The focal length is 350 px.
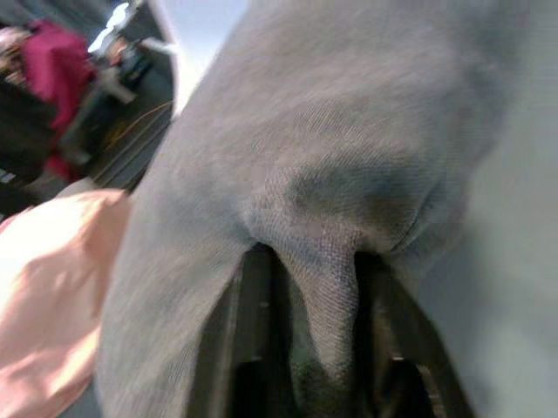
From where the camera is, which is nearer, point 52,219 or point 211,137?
point 211,137

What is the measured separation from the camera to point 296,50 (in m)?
0.120

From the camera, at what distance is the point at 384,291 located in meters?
0.070

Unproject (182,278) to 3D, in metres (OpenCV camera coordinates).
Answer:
(-0.031, 0.024, 0.115)

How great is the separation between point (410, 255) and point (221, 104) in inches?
3.23

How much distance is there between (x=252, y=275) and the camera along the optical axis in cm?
7.6

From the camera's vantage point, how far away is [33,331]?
45.3cm

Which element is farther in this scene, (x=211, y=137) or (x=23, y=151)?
(x=23, y=151)

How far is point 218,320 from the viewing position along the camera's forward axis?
7.0 cm

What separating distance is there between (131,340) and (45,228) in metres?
0.488

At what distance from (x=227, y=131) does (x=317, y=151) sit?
4.2cm

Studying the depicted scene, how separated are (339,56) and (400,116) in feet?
0.117

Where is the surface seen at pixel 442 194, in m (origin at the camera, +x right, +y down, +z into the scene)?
(0.044, -0.003, 0.094)

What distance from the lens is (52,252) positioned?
0.490 metres

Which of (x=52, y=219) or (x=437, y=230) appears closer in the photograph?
(x=437, y=230)

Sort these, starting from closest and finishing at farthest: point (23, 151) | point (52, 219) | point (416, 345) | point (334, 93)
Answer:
point (416, 345) < point (334, 93) < point (52, 219) < point (23, 151)

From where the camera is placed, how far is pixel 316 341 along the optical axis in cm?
7.2

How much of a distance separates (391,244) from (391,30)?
7.5 cm

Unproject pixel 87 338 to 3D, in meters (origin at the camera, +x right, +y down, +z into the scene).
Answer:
(-0.260, 0.183, 0.481)

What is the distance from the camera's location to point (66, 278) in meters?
0.490

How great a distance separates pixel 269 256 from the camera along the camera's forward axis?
81 mm

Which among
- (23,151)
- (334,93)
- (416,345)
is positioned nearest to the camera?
(416,345)

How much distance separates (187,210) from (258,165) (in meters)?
0.040
